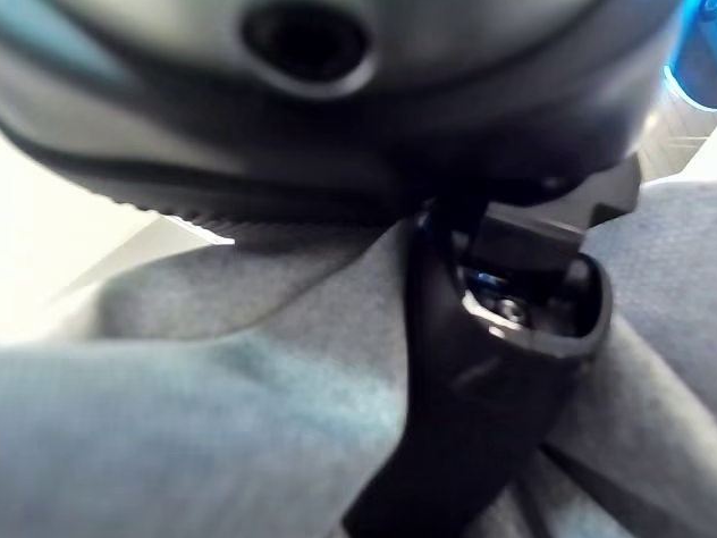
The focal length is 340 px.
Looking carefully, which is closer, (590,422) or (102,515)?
(102,515)

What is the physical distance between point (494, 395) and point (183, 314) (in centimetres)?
5.7

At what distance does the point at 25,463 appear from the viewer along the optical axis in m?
0.042

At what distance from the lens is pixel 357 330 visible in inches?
2.47

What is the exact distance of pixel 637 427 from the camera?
0.192ft

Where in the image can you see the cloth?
(222, 426)

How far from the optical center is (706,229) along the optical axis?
8.1cm

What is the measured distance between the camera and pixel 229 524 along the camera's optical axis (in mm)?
46

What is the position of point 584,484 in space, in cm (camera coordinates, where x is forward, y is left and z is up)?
(6.5, -4.5, -4.3)

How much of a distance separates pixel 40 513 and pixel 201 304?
1.32 inches

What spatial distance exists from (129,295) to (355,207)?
0.143ft

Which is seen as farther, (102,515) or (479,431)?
(479,431)

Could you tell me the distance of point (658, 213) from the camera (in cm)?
8.8

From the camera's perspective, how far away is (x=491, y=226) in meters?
0.061

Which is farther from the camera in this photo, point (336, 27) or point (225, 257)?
point (225, 257)

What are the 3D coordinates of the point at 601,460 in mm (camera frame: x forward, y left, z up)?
(62, -46, -36)

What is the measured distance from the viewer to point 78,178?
0.213 ft

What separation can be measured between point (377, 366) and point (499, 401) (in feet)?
0.075
